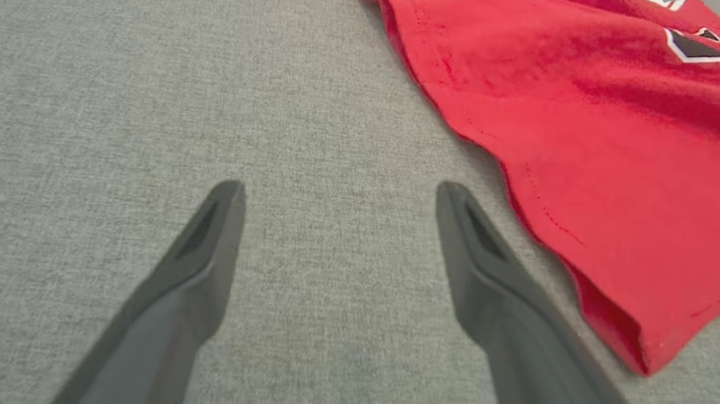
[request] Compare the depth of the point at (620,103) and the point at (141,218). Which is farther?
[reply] the point at (620,103)
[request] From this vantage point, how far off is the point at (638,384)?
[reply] 0.166 m
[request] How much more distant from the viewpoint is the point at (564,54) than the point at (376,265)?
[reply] 0.086 m
